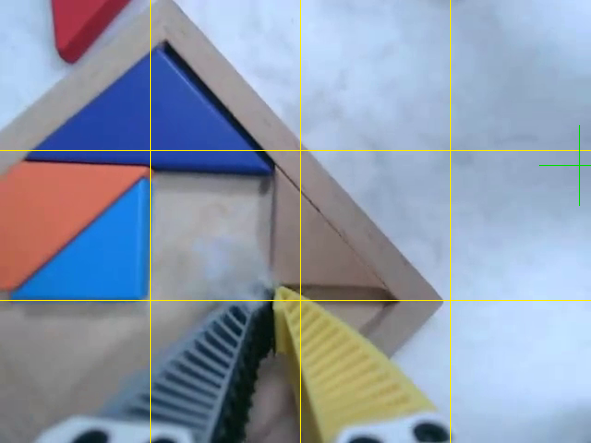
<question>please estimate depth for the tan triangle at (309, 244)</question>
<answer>12.3 cm</answer>
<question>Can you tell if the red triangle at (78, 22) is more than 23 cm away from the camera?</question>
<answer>no</answer>
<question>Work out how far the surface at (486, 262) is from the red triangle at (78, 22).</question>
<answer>14.2 cm</answer>
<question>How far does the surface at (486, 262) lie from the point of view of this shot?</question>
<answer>13.4 cm</answer>
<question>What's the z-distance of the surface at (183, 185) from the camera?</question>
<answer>12.8 cm</answer>
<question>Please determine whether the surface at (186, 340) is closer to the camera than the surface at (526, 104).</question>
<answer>yes</answer>
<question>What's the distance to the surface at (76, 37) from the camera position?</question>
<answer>11.9 cm</answer>
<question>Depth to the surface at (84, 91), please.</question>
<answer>11.7 cm</answer>
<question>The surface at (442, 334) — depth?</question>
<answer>13.2 cm</answer>
